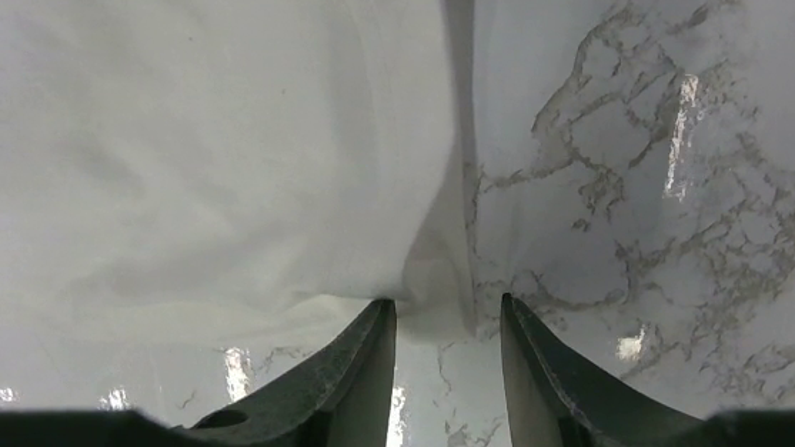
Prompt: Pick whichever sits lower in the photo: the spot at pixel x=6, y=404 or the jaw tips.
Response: the spot at pixel x=6, y=404

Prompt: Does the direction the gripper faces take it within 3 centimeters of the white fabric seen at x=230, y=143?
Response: no

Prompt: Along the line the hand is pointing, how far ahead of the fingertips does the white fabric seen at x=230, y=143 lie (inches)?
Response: approximately 1.5 inches

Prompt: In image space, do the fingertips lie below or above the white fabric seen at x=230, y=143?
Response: below

